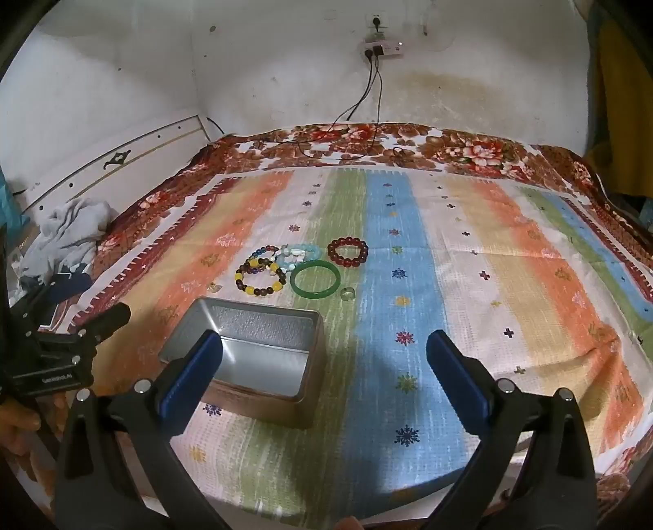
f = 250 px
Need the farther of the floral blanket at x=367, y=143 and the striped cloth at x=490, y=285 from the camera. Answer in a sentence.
It's the floral blanket.
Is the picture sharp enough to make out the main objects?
Yes, the main objects are clear enough to make out.
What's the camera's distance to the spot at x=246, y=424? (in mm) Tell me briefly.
199 mm or so.
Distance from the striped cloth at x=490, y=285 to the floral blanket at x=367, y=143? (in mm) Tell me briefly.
Around 796 mm.
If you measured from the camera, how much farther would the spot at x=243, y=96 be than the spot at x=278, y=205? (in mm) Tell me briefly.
Around 452 mm, I think.
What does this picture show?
Black and blue gripper arms reach over a bed with a colorful striped cloth, where a metal tray sits beside a group of bracelets and rings.
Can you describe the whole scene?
A bed is covered with a multicolored striped cloth with small star and flower motifs, over a red and brown floral cover. An empty metal tray and several bracelets and rings lie on it, with black and blue grippers in the foreground. Behind the bed is a stained white wall with a power outlet and dangling black cables.
